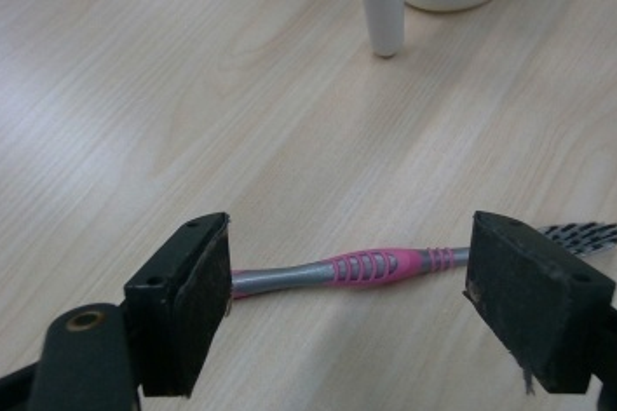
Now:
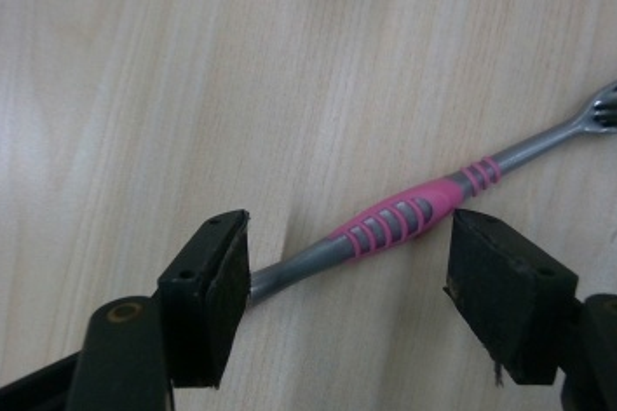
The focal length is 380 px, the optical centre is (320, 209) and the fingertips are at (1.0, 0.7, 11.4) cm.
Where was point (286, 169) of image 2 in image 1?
[311, 214]
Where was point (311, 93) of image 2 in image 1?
[347, 172]
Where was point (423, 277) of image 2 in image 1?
[376, 320]
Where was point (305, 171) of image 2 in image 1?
[324, 219]
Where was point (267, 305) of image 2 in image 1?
[254, 308]
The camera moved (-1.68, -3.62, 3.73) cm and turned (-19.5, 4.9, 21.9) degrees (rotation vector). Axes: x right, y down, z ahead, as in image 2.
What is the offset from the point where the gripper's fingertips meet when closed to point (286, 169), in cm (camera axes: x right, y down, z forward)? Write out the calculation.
Same point in image 1: (311, 214)
Lens distortion: small
Corrected for the turn = (311, 214) rotated by (19.5, -4.9, -21.9) degrees = (255, 93)
Shift in y = 93 - 169 = -76 px
Pixels from centre = 93 - 209 = -116 px
Depth = (focal length * move down - pixels from centre * move ahead) / shift = (380 * (-3.62) - (-116) * 3.73) / (-76) = (-1375.6 - (-432.68)) / (-76) = -942.92 / (-76) = 12.4 cm
Right of the camera = (x - centre x) * depth / focal length = (286 - 320) * 12.4 / 380 = -1.1 cm
Down from the camera = (y - centre y) * depth / focal length = (169 - 209) * 12.4 / 380 = -1.3 cm
Offset = (right, down, depth) - fingertips = (-1.1, -1.3, 12.4) - (1.0, 0.7, 11.4) = (-2.1, -2.0, 1.0) cm
Between the fingers? no
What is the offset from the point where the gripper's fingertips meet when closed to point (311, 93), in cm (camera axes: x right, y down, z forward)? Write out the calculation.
Same point in image 1: (347, 172)
Lens distortion: small
Corrected for the turn = (347, 172) rotated by (19.5, -4.9, -21.9) degrees = (272, 33)
Shift in y = 33 - 93 = -60 px
Pixels from centre = 33 - 209 = -176 px
Depth = (focal length * move down - pixels from centre * move ahead) / shift = (380 * (-3.62) - (-176) * 3.73) / (-60) = (-1375.6 - (-656.48)) / (-60) = -719.12 / (-60) = 12.0 cm
Right of the camera = (x - centre x) * depth / focal length = (311 - 320) * 12.0 / 380 = -0.3 cm
Down from the camera = (y - centre y) * depth / focal length = (93 - 209) * 12.0 / 380 = -3.7 cm
Offset = (right, down, depth) - fingertips = (-0.3, -3.7, 12.0) - (1.0, 0.7, 11.4) = (-1.3, -4.4, 0.6) cm
Between the fingers? no
